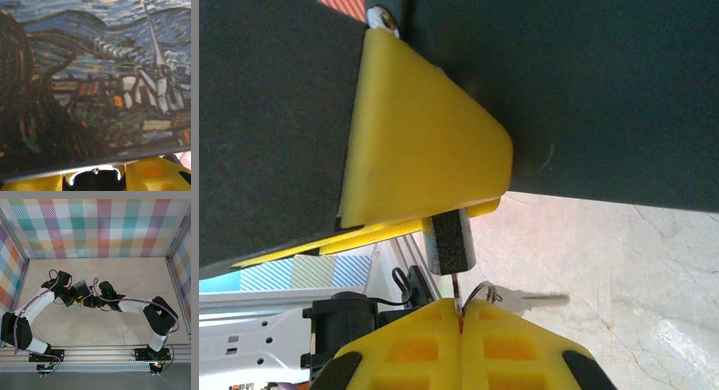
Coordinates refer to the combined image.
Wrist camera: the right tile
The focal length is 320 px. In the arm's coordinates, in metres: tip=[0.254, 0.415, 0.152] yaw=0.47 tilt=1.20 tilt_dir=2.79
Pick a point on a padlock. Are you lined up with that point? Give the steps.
Padlock: at (449, 240)
Where the gripper would land if it went straight down: (699, 303)
Error right in the image ≈ 0.018 m, ignoring height (the point only appears left of the landing spot because of the viewpoint)
Error up in the image ≈ 0.019 m
Image right, in the arm's axes = (cos(yaw), sin(yaw)) = (cos(0.47), sin(0.47)) = (0.892, 0.453)
Image up, in the arm's axes = (-sin(yaw), cos(yaw)) = (-0.453, 0.892)
Move = error right × image right + error up × image up = 0.018 × (0.892, 0.453) + 0.019 × (-0.453, 0.892) = (0.007, 0.025) m
Target = tip + move = (0.254, 0.415) + (0.007, 0.025) = (0.261, 0.440) m
Length of the move = √(0.007² + 0.025²) = 0.026 m
Lined up (within 0.02 m)? 0.026 ≥ 0.02, so no
